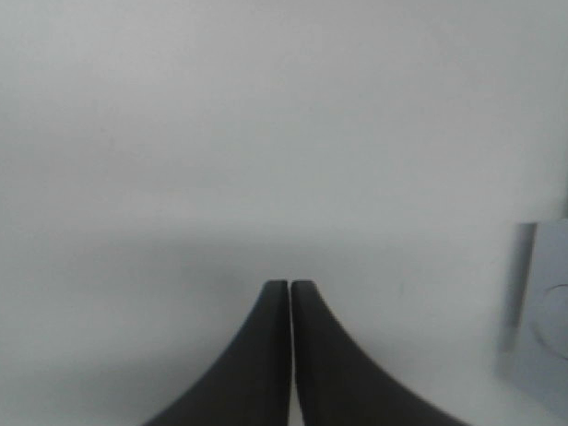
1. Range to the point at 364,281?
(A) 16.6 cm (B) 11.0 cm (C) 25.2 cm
(C) 25.2 cm
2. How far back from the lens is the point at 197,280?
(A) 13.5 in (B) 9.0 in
(B) 9.0 in
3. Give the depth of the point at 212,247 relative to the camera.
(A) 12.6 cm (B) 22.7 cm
(B) 22.7 cm
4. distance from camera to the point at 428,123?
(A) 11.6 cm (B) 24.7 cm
(B) 24.7 cm
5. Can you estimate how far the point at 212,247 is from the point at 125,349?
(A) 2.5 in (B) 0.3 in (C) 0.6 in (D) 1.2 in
(A) 2.5 in
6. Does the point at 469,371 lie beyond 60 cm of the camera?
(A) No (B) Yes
(A) No
